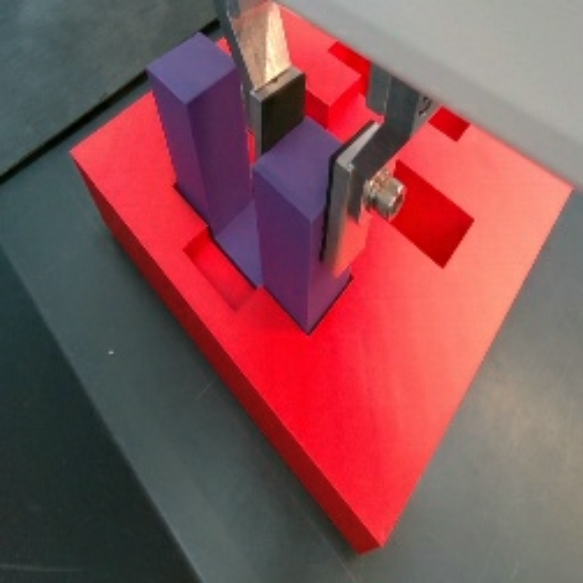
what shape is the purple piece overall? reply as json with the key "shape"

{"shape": "u-shaped"}

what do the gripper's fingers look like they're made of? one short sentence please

they look like they're made of metal.

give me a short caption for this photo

gripper holding a purple piece in a red base

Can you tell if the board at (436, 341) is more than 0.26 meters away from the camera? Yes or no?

no

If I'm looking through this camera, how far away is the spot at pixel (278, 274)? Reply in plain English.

It's about 0.160 meters away.

